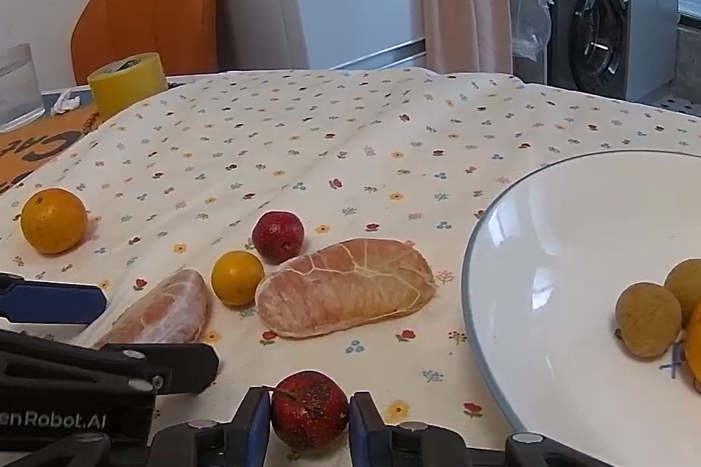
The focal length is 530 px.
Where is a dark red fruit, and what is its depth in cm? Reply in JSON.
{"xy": [307, 407], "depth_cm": 13.8}
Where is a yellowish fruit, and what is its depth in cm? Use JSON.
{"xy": [236, 276], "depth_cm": 23.0}
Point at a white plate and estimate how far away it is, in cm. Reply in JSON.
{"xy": [587, 227], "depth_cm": 21.0}
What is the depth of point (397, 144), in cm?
33.6
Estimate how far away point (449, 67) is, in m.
1.133
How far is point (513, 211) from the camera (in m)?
0.202
